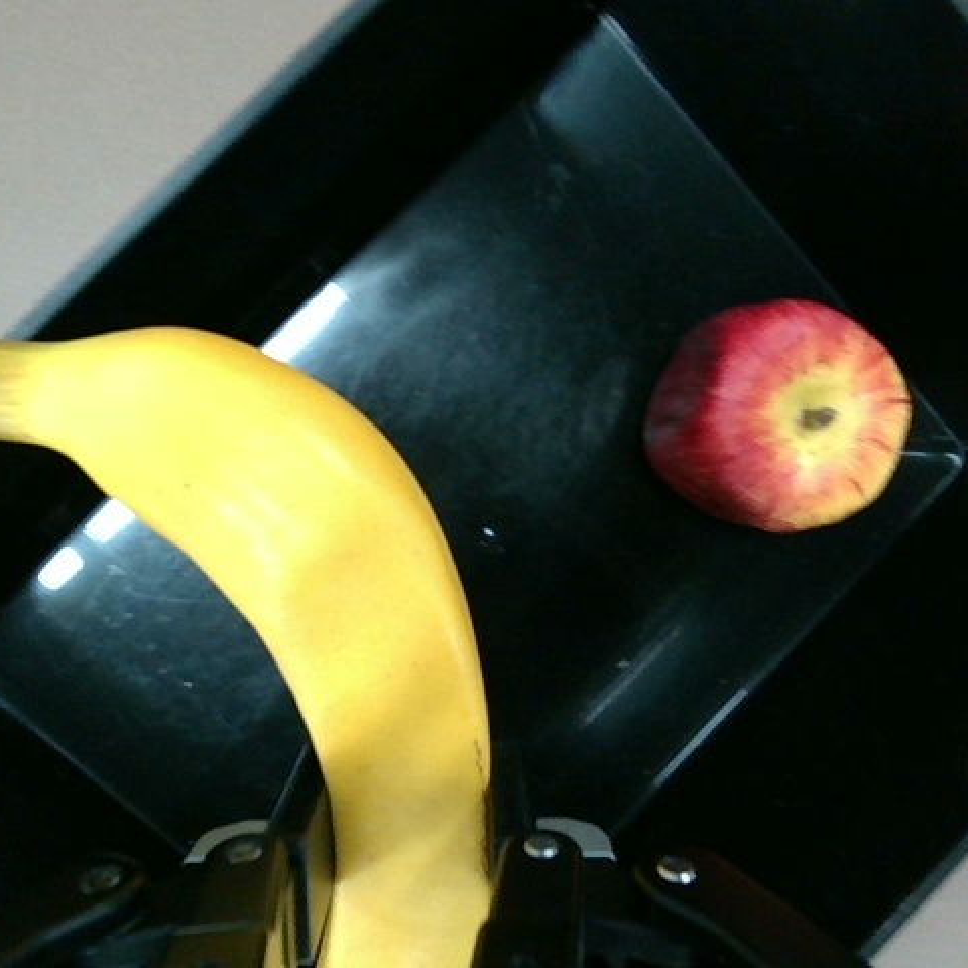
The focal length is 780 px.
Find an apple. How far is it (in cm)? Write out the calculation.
Location: (777, 418)
Edge pixels: (661, 374), (900, 454)
Span in the image = √((900 - 661)² + (454 - 374)²) = 252 px
True span ≈ 7.3 cm
Distance from the camera = focal length × true span / span in the image = 780 × 7.3 / 252 = 22.6 cm
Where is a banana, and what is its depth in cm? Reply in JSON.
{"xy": [236, 454], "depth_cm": 13.0}
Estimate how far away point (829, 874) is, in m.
0.211
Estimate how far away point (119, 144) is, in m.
0.242
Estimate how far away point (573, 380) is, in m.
0.269
